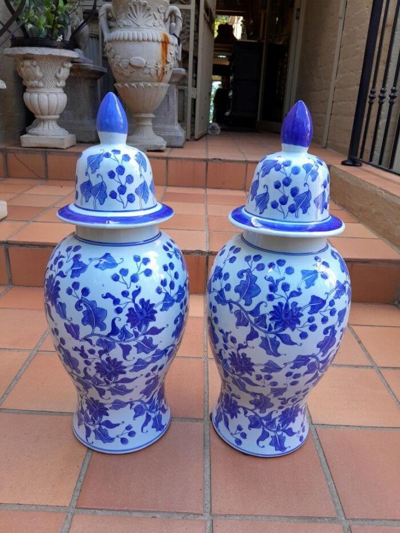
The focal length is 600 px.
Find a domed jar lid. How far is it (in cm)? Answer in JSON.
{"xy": [114, 178], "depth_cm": 97.8}
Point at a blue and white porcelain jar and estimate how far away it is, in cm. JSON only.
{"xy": [116, 295], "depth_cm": 98.3}
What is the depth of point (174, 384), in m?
1.339
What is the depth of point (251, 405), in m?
1.126
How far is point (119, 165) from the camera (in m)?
0.981
